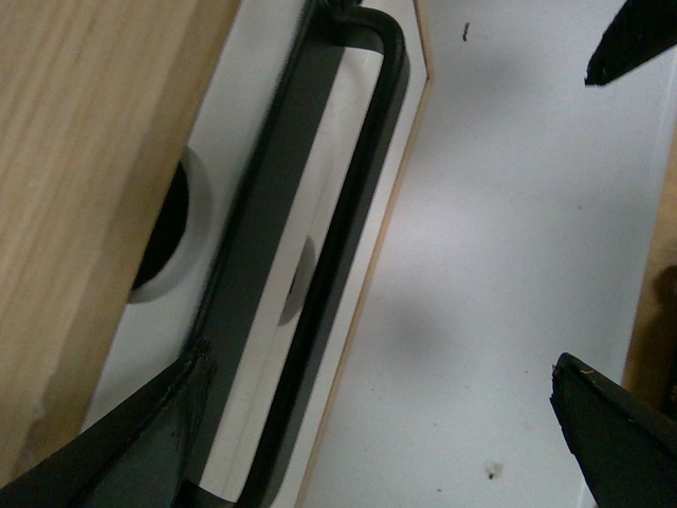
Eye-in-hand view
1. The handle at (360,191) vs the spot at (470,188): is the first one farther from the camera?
Nope.
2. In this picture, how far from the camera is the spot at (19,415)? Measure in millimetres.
81 millimetres or so.
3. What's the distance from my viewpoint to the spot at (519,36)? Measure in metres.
Roughly 0.293 metres from the viewpoint.
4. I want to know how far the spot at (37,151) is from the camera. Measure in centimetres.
8.6 centimetres.
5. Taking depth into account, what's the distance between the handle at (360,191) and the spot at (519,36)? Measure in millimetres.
Best guess: 247 millimetres.
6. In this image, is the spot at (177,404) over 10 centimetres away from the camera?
Nope.
